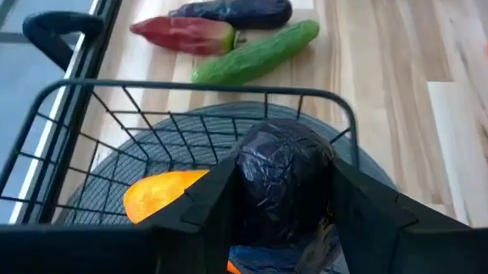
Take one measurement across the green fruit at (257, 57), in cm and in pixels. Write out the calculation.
Actual size ≈ 3.8 cm
Opposite edges: (251, 43), (265, 73)
Size in the image = √((265 − 251)² + (73 − 43)²) = 33 px
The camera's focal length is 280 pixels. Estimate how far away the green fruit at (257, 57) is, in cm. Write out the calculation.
Depth = focal length × actual size ÷ size in the image = 280 × 3.8 ÷ 33 = 32.2 cm
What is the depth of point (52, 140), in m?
0.298
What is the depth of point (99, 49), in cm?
35.4
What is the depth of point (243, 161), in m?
0.091
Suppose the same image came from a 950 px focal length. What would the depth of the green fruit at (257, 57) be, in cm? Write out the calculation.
Depth = focal length × actual size ÷ size in the image = 950 × 3.8 ÷ 33 = 109.4 cm
